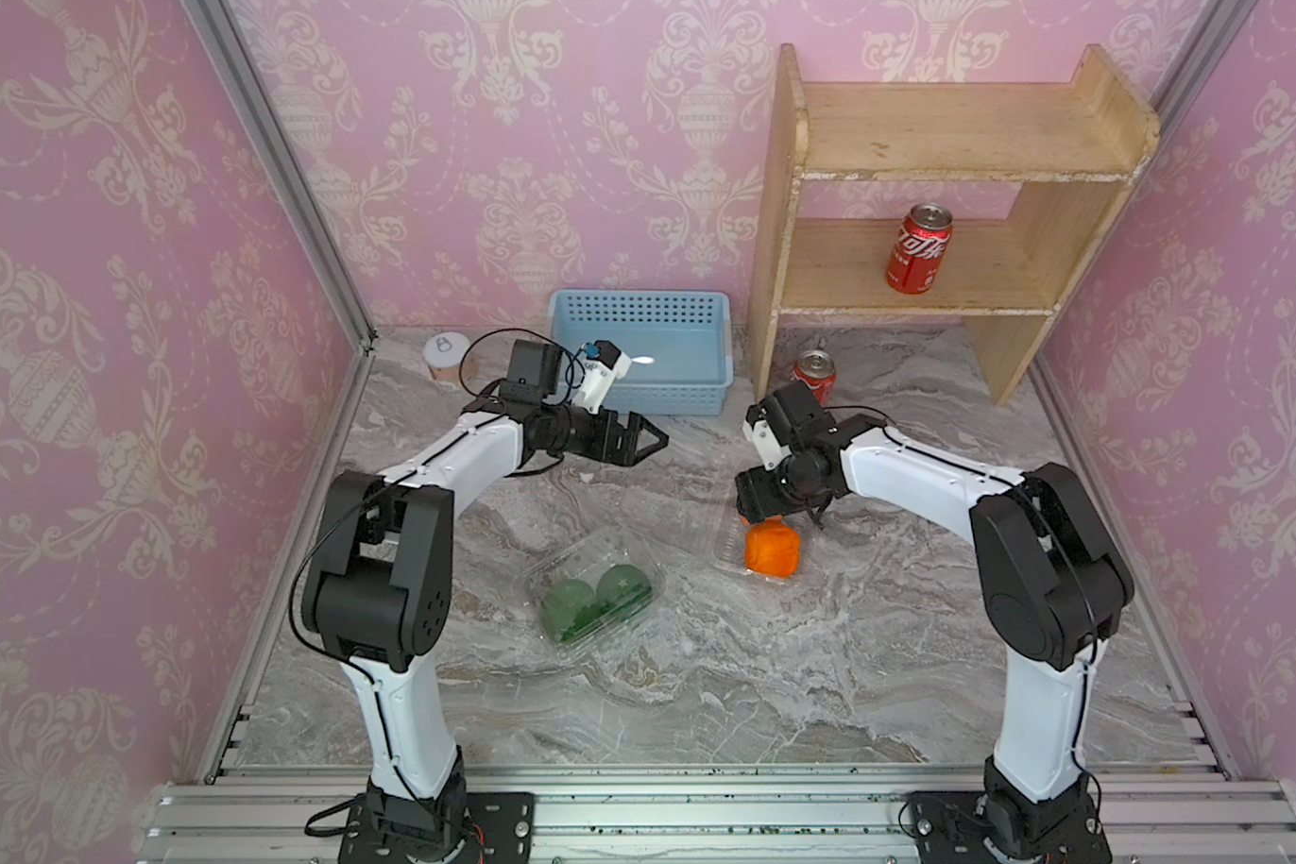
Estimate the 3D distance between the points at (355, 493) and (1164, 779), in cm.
93.0
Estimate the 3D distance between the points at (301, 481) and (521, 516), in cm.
37.4
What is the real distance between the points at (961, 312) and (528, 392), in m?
0.599
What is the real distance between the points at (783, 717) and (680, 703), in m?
0.123
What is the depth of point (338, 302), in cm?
117.4
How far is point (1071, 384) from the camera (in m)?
1.176
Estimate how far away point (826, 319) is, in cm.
126.3
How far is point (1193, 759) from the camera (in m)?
0.802
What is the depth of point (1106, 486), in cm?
108.3
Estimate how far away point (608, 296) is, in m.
1.188
